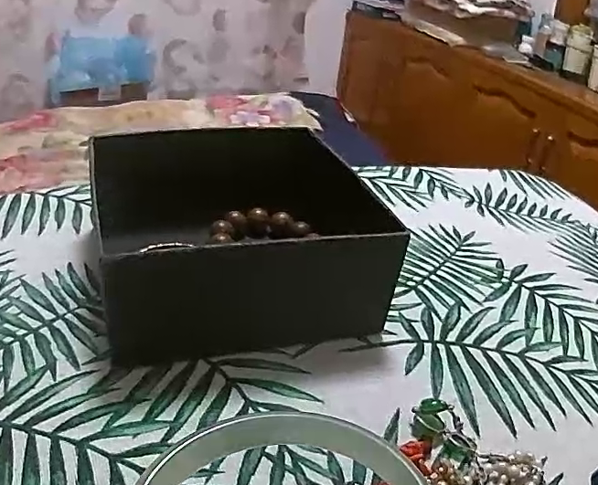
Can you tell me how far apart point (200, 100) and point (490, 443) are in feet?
4.606

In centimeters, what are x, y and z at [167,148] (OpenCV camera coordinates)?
(-7.2, -5.4, 30.8)

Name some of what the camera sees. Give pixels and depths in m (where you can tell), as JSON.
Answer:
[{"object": "black open box", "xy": [249, 282], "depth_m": 0.221}, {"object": "floral-covered bed", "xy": [11, 154], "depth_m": 1.133}, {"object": "brown bead bracelet", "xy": [262, 226]}, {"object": "wooden sideboard", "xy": [560, 127], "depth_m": 1.381}]

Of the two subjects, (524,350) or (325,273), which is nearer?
(325,273)

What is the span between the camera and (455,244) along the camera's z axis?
1.180 feet

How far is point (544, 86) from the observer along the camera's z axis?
1414mm

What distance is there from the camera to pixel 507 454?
21.1cm

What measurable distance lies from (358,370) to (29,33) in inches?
79.31

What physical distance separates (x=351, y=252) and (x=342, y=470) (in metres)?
0.087

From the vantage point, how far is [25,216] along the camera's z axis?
1.065 feet

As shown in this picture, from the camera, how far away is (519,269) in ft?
1.128

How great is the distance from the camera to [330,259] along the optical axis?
0.229 meters

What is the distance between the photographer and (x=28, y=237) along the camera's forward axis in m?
0.303

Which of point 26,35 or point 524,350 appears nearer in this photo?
point 524,350

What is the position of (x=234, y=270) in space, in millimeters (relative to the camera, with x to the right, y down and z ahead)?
(-25, 11, 215)

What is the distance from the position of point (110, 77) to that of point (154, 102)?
57.4 cm

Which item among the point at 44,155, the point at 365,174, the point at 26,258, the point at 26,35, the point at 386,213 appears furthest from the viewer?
the point at 26,35

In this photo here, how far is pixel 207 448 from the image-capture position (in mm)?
130
